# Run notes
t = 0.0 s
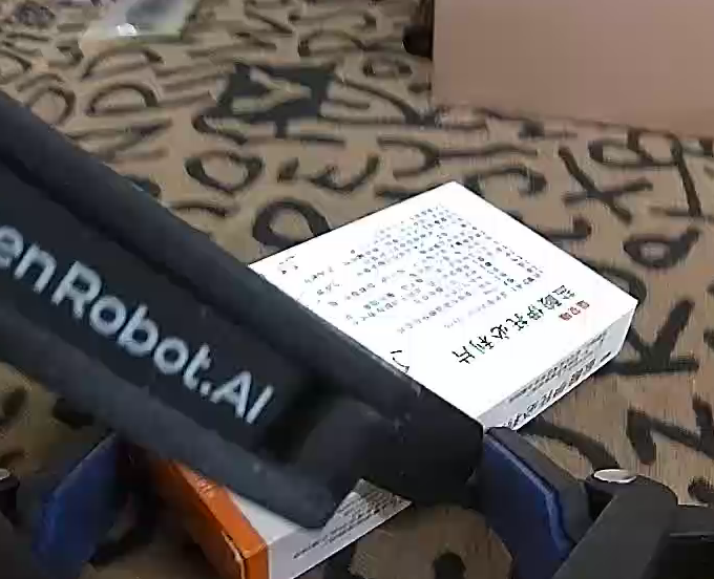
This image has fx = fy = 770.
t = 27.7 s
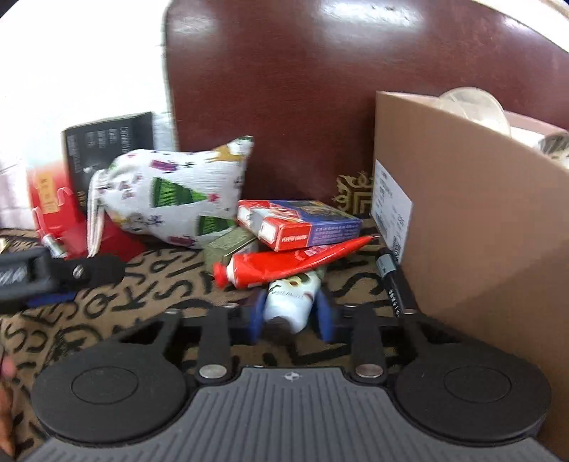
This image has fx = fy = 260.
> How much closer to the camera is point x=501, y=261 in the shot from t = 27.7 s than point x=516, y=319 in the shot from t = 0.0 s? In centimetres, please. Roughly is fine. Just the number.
10
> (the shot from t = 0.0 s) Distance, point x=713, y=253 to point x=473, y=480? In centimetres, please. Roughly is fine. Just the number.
14
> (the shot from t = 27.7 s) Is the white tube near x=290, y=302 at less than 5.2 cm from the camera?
No
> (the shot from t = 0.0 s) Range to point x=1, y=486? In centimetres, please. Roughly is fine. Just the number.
9
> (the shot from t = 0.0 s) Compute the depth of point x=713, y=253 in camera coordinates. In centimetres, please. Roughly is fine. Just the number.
23
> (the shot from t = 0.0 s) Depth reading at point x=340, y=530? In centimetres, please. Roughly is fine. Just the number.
14
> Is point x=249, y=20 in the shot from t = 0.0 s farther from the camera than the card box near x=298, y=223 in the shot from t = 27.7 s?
Yes
